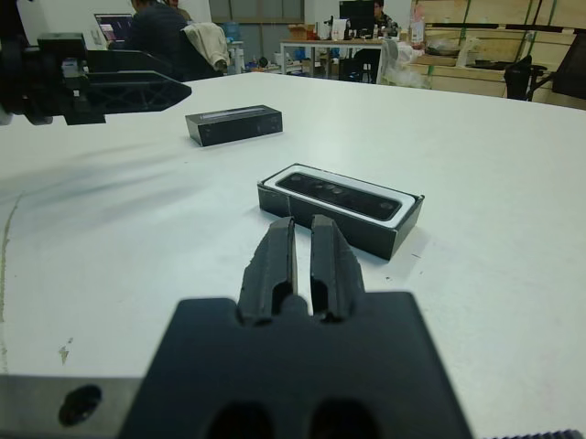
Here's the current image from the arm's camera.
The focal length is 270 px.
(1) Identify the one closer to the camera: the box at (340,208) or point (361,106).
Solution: box at (340,208)
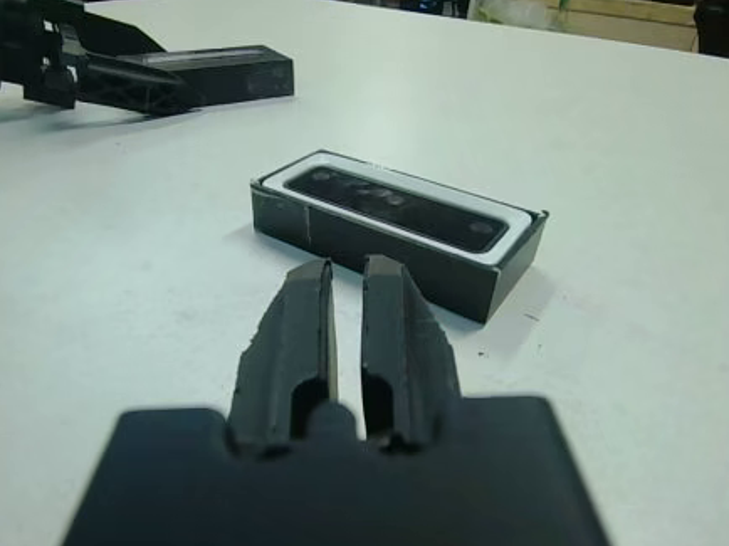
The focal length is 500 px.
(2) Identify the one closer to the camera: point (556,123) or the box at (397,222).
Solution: box at (397,222)
